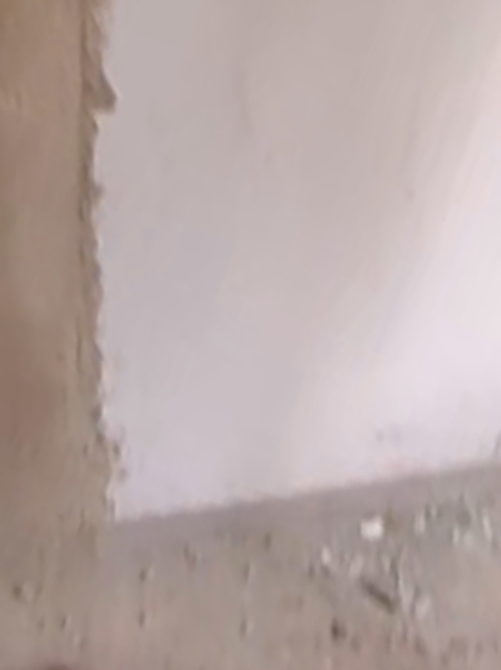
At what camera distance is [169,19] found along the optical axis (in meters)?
0.925

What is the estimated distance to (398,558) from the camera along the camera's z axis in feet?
5.301

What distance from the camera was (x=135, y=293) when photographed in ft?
3.846

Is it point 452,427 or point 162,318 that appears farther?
point 452,427

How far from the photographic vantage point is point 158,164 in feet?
3.427

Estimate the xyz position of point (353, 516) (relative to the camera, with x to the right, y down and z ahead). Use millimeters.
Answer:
(156, 276, 1662)

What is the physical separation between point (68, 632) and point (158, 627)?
0.418ft

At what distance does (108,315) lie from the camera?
1.186m

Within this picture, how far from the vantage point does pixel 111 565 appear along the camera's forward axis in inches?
61.46

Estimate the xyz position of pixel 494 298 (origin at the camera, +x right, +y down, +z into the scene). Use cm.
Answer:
(31.2, -4.8, 136.7)

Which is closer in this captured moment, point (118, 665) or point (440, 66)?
point (440, 66)

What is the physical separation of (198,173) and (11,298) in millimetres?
254

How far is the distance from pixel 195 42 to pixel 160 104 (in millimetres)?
73

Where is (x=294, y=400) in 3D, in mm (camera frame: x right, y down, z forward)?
(59, 86, 1428)

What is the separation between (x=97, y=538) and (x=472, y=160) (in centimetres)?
78.1

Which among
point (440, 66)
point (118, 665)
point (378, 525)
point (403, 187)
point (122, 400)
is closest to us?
point (440, 66)

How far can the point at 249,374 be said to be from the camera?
136.1cm

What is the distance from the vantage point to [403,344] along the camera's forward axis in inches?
55.33

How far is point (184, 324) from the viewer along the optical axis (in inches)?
48.91

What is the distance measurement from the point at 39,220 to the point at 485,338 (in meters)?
0.654

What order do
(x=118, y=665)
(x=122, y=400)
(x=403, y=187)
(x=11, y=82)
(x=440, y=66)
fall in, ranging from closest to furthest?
(x=11, y=82) < (x=440, y=66) < (x=403, y=187) < (x=122, y=400) < (x=118, y=665)

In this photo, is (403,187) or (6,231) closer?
(6,231)

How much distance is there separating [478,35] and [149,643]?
0.936 meters
